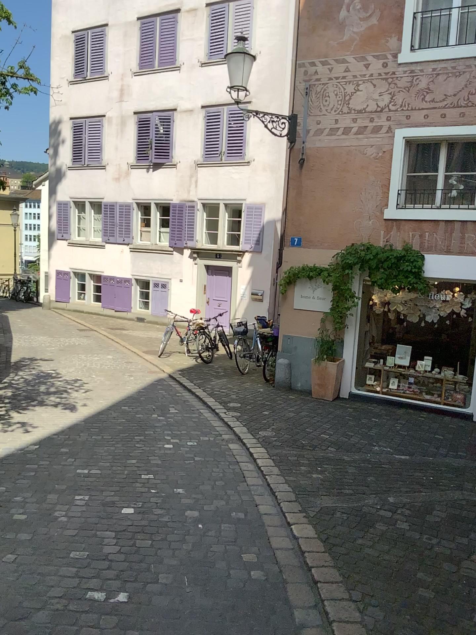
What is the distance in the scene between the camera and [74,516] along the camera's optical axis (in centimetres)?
348

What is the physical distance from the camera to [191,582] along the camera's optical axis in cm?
278

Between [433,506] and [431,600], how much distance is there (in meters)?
1.31

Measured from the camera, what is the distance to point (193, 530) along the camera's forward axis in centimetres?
342

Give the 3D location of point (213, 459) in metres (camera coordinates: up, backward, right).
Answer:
(-1.35, -4.98, -0.24)

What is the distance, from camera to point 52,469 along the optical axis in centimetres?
436

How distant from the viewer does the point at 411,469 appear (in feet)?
15.9

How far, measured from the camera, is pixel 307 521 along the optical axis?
12.0 feet

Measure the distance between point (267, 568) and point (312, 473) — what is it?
68.0 inches

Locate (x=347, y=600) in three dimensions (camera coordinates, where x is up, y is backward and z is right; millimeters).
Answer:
(-1455, -2693, 553)

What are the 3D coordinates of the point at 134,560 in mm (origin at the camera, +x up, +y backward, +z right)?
(-1373, -2953, -590)

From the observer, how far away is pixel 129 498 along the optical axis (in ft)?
12.7

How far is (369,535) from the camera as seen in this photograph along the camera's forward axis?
347 centimetres

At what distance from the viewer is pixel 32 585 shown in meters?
2.62
